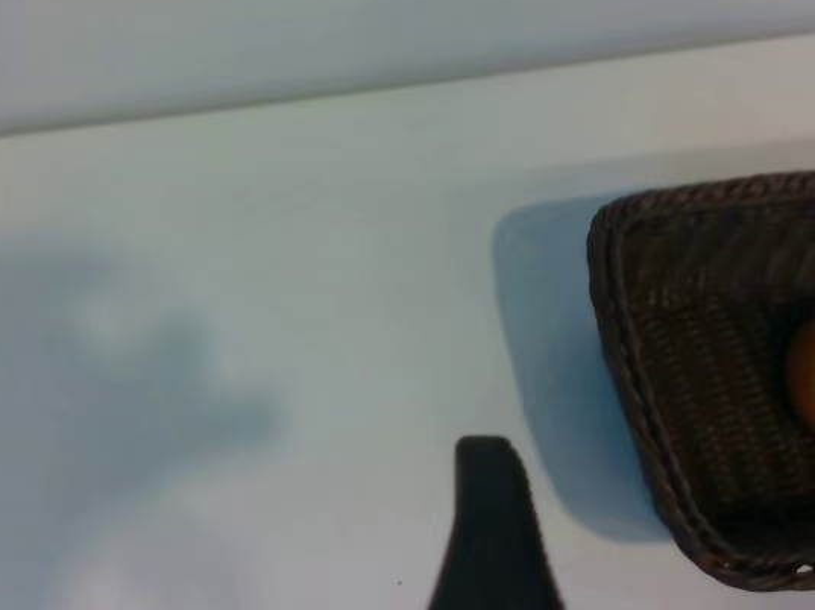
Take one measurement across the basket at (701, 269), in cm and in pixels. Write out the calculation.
Real size: about 21.6 cm
Edges: (701, 185), (701, 568)
Size in pixels = 568 - 185 = 383 px
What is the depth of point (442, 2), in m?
0.573
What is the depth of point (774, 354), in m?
0.489
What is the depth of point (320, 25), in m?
0.571
